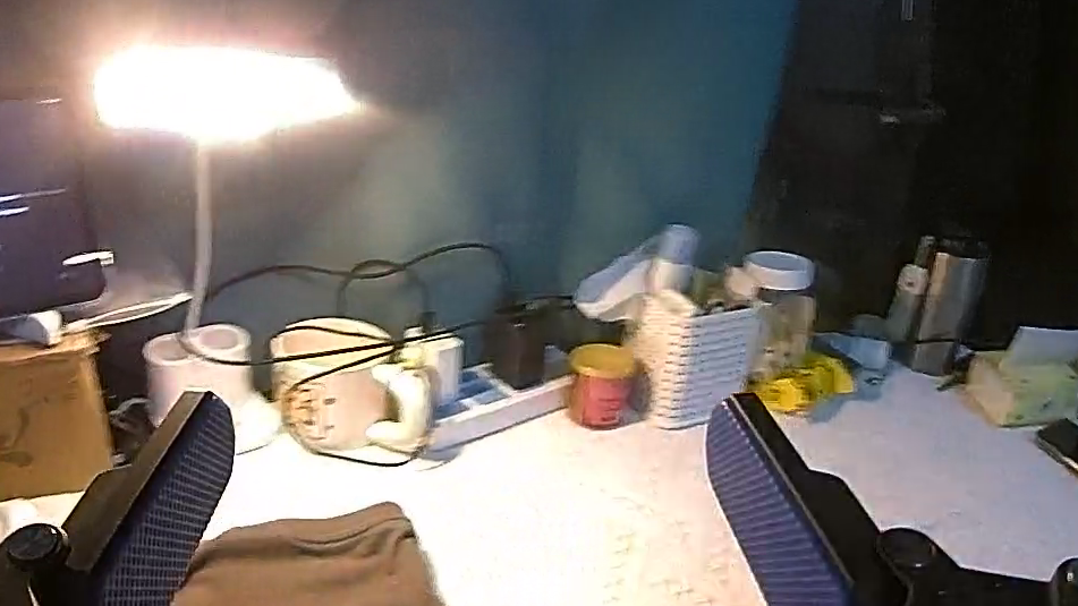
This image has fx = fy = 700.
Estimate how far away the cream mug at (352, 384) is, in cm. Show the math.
Real size: about 12.3 cm
Endpoints: (271, 382), (432, 387)
Size in pixels = sqrt((432 - 271)^2 + (387 - 382)^2) = 161 px
Depth = focal length * real size / size in pixels = 700 * 12.3 / 161 = 53.5 cm
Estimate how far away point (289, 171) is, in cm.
50.9
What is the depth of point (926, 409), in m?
0.577
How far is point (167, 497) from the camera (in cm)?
8.5
